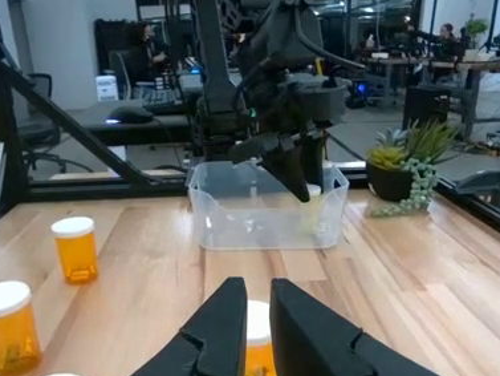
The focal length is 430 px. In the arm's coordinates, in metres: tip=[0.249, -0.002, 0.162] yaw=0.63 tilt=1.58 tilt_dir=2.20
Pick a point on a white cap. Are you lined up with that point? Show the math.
White cap: pixel (1, 298)
Going straight down, the gripper lands: below the picture
Error right in the picture ≈ -0.185 m
Error up in the picture ≈ 0.197 m
Picture right, in the arm's axes = (cos(yaw), sin(yaw)) = (cos(0.63), sin(0.63)) = (0.808, 0.589)
Picture up, in the arm's axes = (-sin(yaw), cos(yaw)) = (-0.589, 0.808)
Move = error right × picture right + error up × picture up = -0.185 × (0.808, 0.589) + 0.197 × (-0.589, 0.808) = (-0.266, 0.050) m
Goal = tip + move = (0.249, -0.002) + (-0.266, 0.050) = (-0.017, 0.048) m
Distance to move = √((-0.266)² + 0.050²) = 0.271 m
Lined up (within 0.02 m)? 0.271 ≥ 0.02, so no
